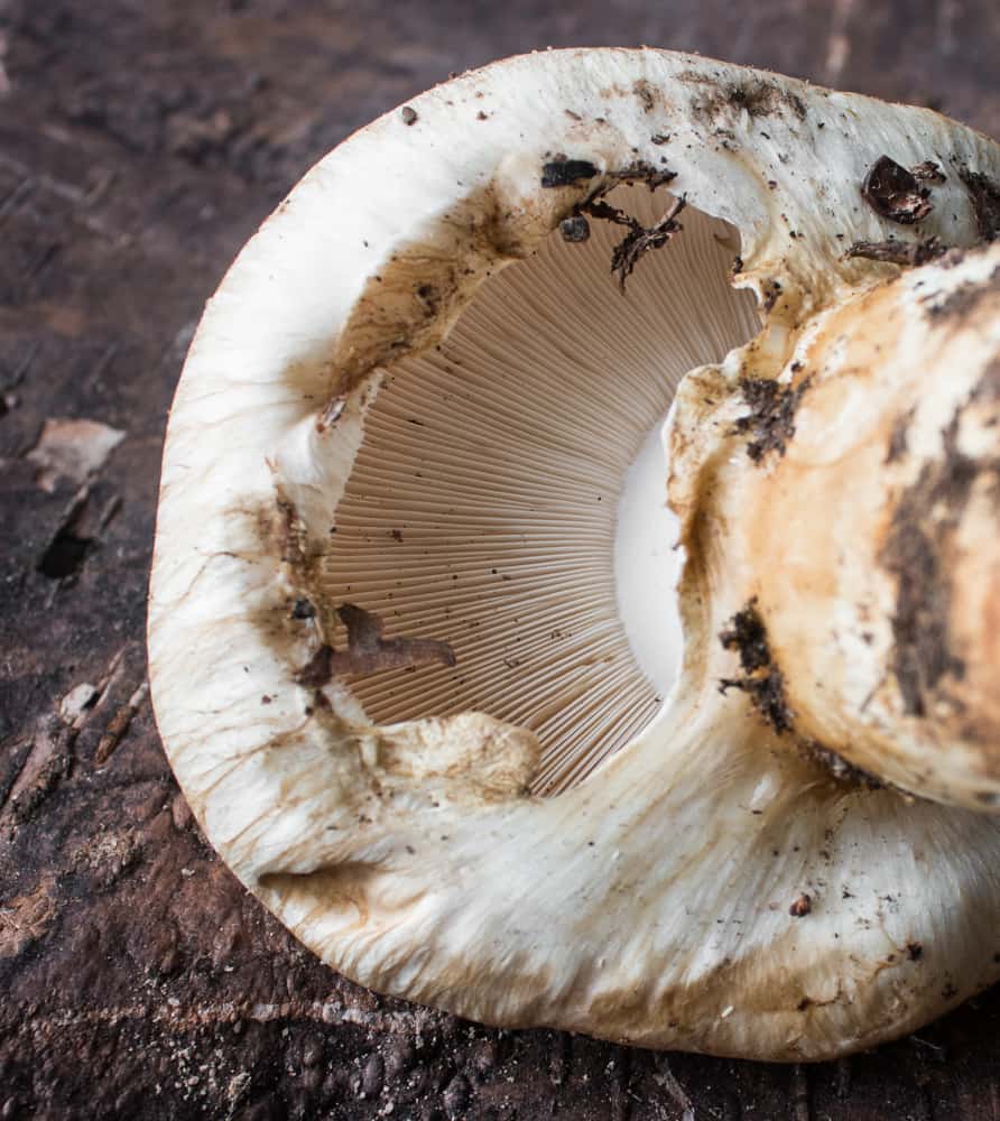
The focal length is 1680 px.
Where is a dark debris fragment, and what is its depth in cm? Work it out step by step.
Position in the image: (757, 668)
Endpoints: (738, 611), (779, 734)
Size in the image = sqrt((779 - 738)**2 + (734 - 611)**2) = 130 px
Real size ~ 1.2 cm
Distance = focal length * real size / size in the image = 1680 * 1.2 / 130 = 15.5 cm
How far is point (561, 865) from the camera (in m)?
0.156
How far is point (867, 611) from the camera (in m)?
0.144
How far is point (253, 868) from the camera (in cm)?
15.7
